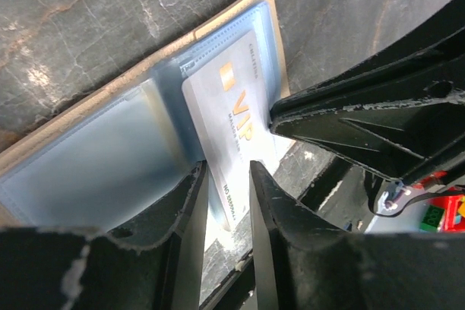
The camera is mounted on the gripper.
**Question:** how far is the pale credit card at pixel column 224, row 89 in front of gripper along the direction its pointing
Round it.
**Answer:** Approx. 3 cm.

